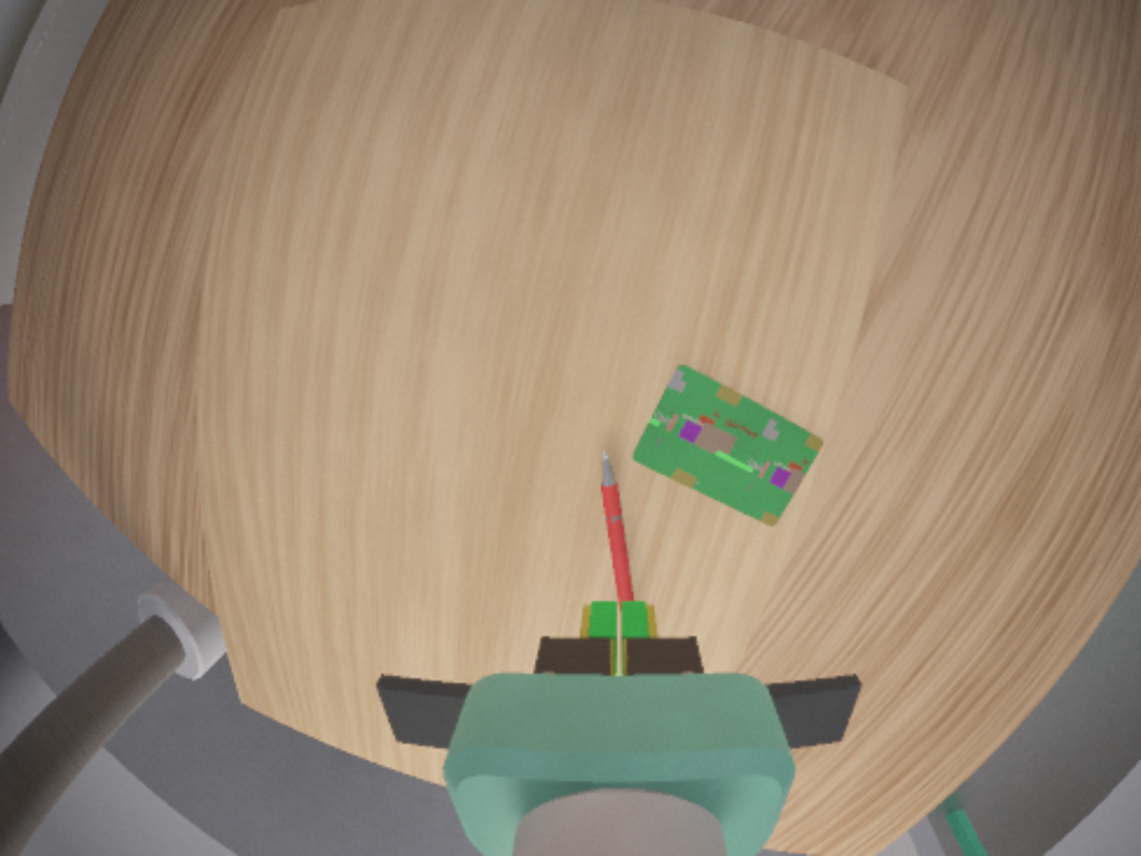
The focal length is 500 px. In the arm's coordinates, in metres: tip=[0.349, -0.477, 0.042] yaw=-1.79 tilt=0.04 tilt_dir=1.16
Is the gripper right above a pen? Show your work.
Pen: at (616, 532)
Where the gripper would land: (624, 521)
Gap right in the picture ~ -0.004 m
Gap up in the picture ~ -0.003 m
Picture right, in the arm's axes = (cos(yaw), sin(yaw)) = (cos(-1.79), sin(-1.79)) = (-0.217, -0.976)
Picture up, in the arm's axes = (-sin(yaw), cos(yaw)) = (0.976, -0.217)
Move = gap right * picture right + gap up * picture up = -0.004 * (-0.217, -0.976) + (-0.003) * (0.976, -0.217) = (-0.002, 0.005) m
New position = tip + move = (0.349, -0.477) + (-0.002, 0.005) = (0.347, -0.472) m
Distance to move = sqrt((-0.002)**2 + 0.005**2) = 0.005 m
Lined up (within 0.02 m)? 0.005 < 0.02, so yes
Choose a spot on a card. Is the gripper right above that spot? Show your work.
Card: at (725, 445)
Where the gripper would land: (624, 521)
Gap right in the picture ~ 0.050 m
Gap up in the picture ~ 0.041 m
Picture right, in the arm's axes = (cos(yaw), sin(yaw)) = (cos(-1.79), sin(-1.79)) = (-0.217, -0.976)
Picture up, in the arm's axes = (-sin(yaw), cos(yaw)) = (0.976, -0.217)
Move = gap right * picture right + gap up * picture up = 0.050 * (-0.217, -0.976) + 0.041 * (0.976, -0.217) = (0.029, -0.058) m
New position = tip + move = (0.349, -0.477) + (0.029, -0.058) = (0.378, -0.535) m
Distance to move = sqrt(0.029**2 + (-0.058)**2) = 0.065 m
Lined up (within 0.02 m)? 0.065 >= 0.02, so no
